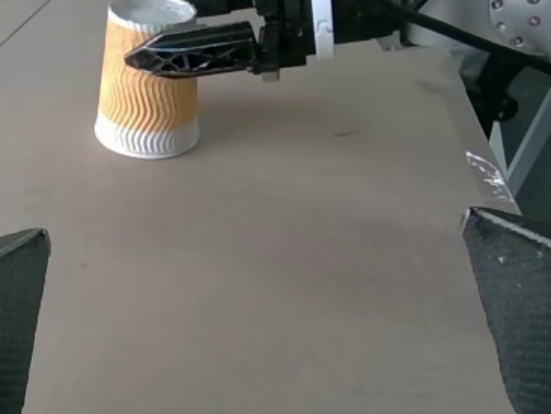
Seen from the camera, pixel (205, 398) lies at a depth of twenty-four centimetres.
The camera sees pixel (15, 161) at a depth of thirty-five centimetres.
The Euclidean distance from pixel (146, 401) to pixel (169, 94) measures nineteen centimetres.
